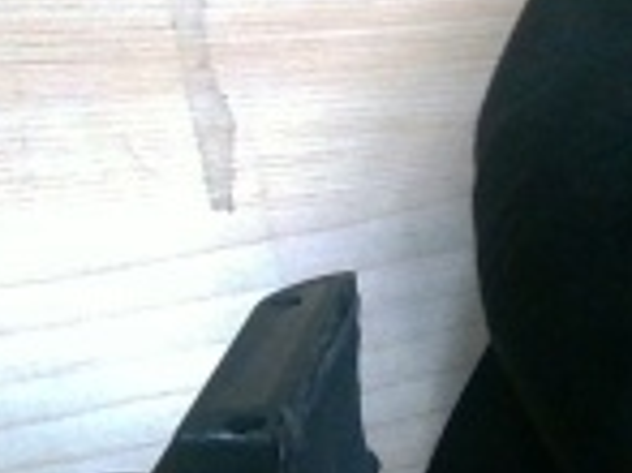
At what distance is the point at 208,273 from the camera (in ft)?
0.69

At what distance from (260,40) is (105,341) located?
83 mm

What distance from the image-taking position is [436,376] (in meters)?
0.20

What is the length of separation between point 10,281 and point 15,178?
0.082 feet

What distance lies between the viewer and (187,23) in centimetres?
24.0

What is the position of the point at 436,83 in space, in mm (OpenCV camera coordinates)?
(30, -37, 231)

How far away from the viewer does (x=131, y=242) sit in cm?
21.3

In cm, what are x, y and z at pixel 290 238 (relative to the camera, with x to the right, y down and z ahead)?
(-0.5, 0.1, 21.2)

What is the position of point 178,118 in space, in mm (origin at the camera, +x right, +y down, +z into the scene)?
(-30, -27, 227)

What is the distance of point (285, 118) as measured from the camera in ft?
0.74

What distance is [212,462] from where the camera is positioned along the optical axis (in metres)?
0.08

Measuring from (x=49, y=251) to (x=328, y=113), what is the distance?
2.75 inches

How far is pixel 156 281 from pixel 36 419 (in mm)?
37

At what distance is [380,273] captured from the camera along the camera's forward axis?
8.20 inches

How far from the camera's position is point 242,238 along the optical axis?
0.21m

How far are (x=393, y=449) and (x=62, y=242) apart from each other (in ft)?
0.28

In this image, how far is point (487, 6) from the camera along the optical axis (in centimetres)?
24.1
